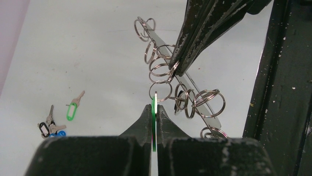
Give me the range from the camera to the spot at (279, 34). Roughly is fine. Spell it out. twenty-nine centimetres
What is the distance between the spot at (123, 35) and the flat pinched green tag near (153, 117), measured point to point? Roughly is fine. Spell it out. thirty-three centimetres
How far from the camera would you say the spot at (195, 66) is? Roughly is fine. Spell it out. thirty-three centimetres
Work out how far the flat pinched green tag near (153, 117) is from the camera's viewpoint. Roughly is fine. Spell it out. eleven centimetres
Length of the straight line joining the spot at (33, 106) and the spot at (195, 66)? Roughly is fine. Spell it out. forty-seven centimetres
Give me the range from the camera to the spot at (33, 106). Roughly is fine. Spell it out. forty-six centimetres
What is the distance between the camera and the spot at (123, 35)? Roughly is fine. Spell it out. thirty-nine centimetres
